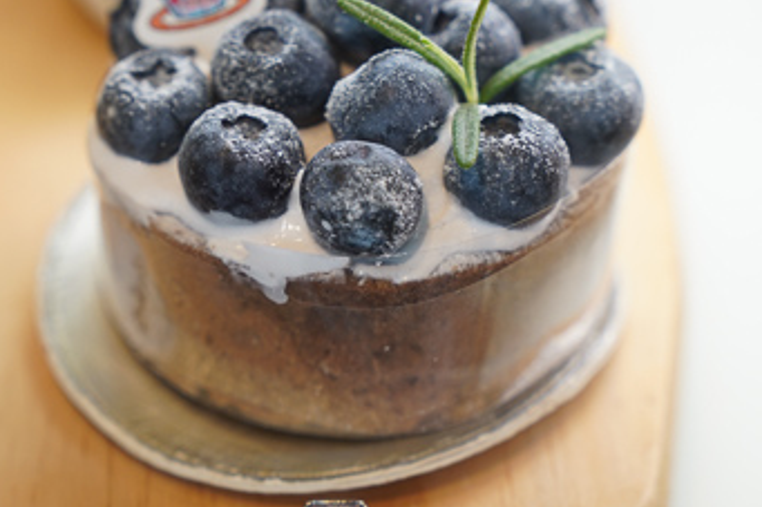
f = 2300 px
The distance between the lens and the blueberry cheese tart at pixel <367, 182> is 28 cm.
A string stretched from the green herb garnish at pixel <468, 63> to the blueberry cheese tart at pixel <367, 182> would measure 2 cm.
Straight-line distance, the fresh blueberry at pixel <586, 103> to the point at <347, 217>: 4 cm.
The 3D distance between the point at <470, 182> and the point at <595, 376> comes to 5 cm.
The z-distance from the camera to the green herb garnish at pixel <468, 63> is 29 cm.
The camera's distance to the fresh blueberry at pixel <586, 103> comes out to 30 cm.
